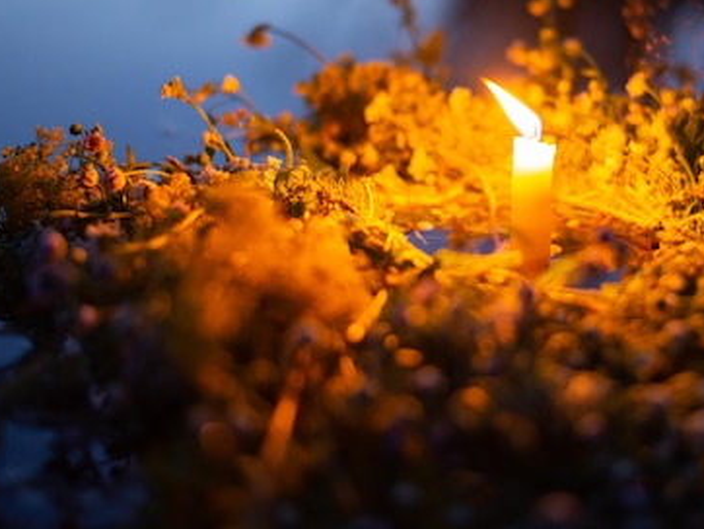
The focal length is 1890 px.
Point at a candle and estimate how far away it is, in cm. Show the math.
Location: (529, 183)
Edge pixels: (518, 100), (537, 273)
Size in the image = sqrt((537 - 518)^2 + (273 - 100)^2) = 174 px
Physical size ≈ 8.5 cm
Distance from the camera = focal length * physical size / size in the image = 1890 * 8.5 / 174 = 92.3 cm
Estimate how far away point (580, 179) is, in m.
1.023
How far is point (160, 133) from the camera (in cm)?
111.4
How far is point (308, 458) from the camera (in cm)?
72.7
